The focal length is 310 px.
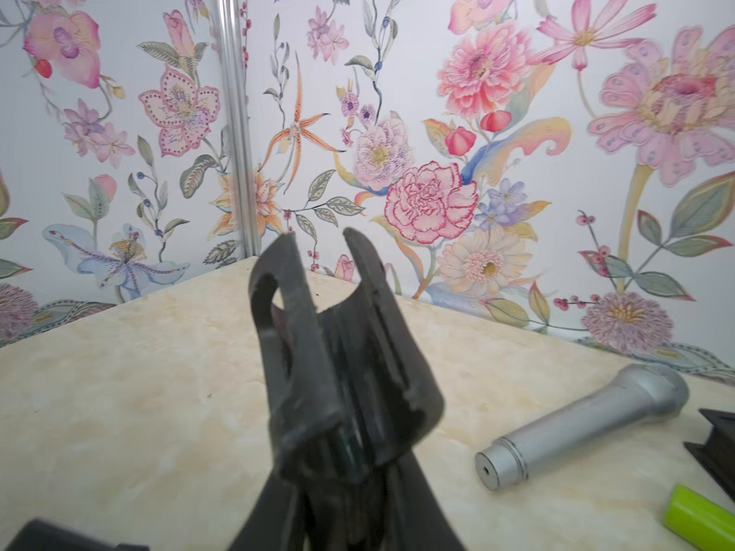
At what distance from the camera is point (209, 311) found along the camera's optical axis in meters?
0.486

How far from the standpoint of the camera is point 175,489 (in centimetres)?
23.9

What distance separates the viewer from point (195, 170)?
0.611 m

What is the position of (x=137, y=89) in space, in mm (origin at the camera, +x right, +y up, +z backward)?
(-404, 304, -498)

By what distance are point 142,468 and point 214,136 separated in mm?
595

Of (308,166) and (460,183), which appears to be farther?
(308,166)

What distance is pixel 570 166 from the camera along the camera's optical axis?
42.8cm

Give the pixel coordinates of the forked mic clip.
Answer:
(332,343)

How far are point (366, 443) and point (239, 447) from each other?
0.871 ft

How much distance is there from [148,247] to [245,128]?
31.2cm

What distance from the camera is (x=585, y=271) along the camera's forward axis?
45.8 centimetres

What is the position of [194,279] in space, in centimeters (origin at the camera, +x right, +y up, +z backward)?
(-35.1, -0.7, -59.6)

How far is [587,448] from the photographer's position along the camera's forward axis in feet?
0.968

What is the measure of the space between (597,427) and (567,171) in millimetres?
296

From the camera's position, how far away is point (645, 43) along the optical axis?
14.35 inches

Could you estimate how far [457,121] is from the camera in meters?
0.474

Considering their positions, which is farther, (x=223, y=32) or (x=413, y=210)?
(x=223, y=32)

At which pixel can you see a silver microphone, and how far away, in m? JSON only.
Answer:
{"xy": [581, 424], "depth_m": 0.292}

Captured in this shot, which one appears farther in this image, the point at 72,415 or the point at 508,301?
the point at 508,301
